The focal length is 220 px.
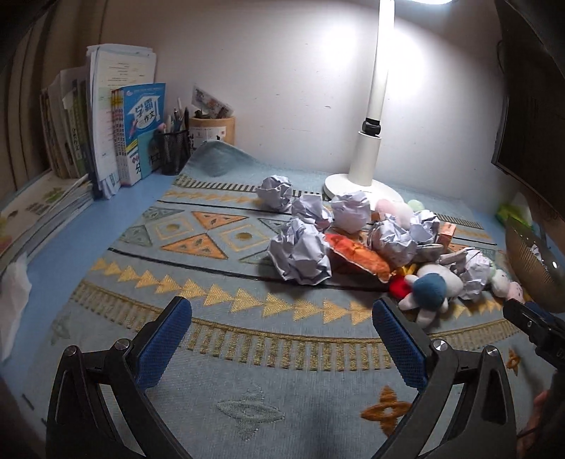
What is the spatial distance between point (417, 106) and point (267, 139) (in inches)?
13.61

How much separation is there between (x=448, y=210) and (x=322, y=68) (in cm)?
41.6

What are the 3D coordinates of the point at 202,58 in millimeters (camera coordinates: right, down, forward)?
(-168, -383, 329)

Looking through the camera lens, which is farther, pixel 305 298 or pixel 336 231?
pixel 336 231

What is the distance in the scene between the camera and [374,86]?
285 mm

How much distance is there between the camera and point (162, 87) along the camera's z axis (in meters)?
0.347

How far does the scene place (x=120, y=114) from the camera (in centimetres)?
26.8

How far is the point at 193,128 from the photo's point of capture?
0.350 m

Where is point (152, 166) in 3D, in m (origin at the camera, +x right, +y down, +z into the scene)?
(-0.295, -0.159, 0.421)

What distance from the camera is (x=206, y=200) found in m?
0.327

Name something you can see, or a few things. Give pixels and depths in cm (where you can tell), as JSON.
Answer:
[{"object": "patterned mat", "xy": [247, 353], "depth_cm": 14.4}, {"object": "mesh pen cup", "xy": [173, 150]}, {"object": "white lamp", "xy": [367, 155], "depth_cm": 35.4}, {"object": "wooden holder", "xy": [212, 131], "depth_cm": 35.0}, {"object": "orange wrapper", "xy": [357, 256], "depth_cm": 19.7}, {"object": "amber glass bowl", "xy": [530, 268]}]

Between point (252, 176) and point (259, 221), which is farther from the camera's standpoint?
point (252, 176)

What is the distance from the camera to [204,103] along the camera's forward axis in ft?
1.174

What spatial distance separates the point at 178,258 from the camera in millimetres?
218

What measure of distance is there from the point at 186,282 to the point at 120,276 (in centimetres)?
8.2

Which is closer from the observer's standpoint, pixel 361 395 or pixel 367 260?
pixel 361 395

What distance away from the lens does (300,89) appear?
36.3 cm

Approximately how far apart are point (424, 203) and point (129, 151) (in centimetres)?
62.5
